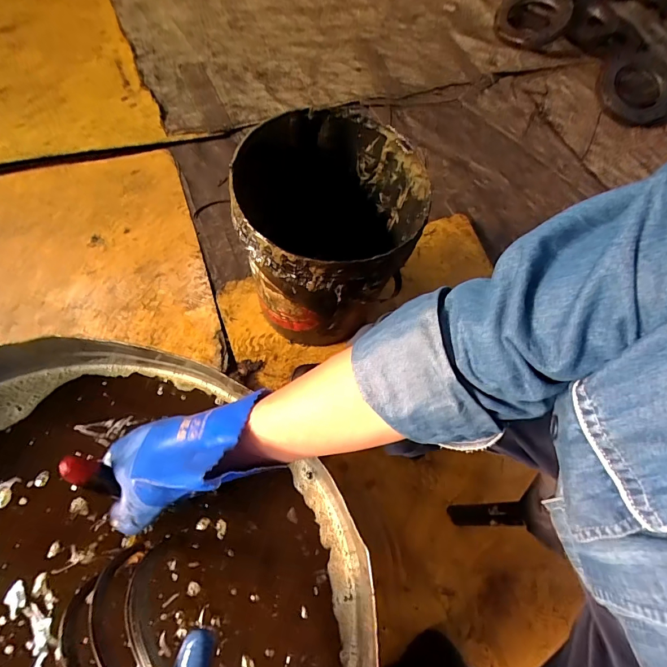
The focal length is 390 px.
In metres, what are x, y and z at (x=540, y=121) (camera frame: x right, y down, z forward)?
(0.578, -0.592, 1.089)

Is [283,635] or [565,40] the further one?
[565,40]

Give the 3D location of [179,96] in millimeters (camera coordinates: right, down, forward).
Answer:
(-418, -645, 1060)

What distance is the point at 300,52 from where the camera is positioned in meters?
1.04

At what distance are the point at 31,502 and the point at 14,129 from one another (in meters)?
1.03

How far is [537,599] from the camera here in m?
0.67

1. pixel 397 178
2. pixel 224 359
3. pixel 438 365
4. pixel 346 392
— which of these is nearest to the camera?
pixel 438 365

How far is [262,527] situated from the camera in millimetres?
416

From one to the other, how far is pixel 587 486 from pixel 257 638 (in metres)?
0.34

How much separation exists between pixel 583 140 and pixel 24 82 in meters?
1.60

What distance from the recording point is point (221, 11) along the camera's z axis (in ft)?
4.00

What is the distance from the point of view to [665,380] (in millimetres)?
187

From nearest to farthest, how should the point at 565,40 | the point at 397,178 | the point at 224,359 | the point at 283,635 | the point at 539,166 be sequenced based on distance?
the point at 283,635
the point at 397,178
the point at 224,359
the point at 539,166
the point at 565,40

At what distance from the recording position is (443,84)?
99.9 cm

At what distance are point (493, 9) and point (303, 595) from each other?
1.39m

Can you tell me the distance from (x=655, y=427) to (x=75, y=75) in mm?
1448

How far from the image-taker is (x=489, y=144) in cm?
100.1

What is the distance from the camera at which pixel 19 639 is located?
0.36 metres

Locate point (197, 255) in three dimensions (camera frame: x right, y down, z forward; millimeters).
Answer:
(-303, -174, 869)

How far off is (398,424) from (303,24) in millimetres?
1240

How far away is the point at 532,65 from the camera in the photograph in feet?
3.49

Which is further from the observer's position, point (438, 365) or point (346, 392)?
point (346, 392)

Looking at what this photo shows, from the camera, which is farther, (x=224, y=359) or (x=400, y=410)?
(x=224, y=359)
